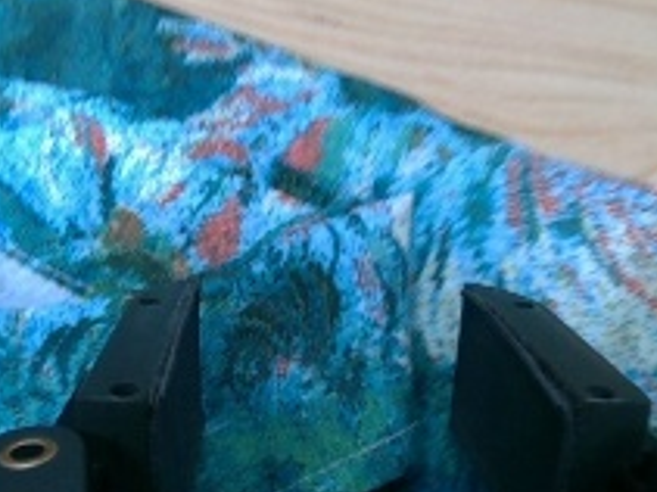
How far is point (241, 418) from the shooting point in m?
0.088

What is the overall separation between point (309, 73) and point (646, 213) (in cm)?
6.3

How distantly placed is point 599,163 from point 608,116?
0.014 m

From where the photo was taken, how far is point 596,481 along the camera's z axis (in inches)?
2.75

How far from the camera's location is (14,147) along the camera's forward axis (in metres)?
0.107

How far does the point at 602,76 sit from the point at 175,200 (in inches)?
4.31

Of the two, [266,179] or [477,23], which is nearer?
[266,179]

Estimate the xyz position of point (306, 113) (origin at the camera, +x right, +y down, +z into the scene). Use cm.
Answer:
(-0.4, -2.3, 12.2)

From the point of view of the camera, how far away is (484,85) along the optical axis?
15.9cm

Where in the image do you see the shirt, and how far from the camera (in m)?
(297, 369), 0.090 m

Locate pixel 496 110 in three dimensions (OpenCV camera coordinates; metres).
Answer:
(0.036, -0.030, 0.155)

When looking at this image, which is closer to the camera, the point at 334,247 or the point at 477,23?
the point at 334,247

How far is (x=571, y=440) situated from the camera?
2.71 inches

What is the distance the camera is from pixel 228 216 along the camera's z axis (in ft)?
0.324

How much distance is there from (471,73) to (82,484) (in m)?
0.131

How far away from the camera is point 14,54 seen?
0.414 feet

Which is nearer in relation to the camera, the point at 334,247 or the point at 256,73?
the point at 334,247

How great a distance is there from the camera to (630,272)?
0.301 ft
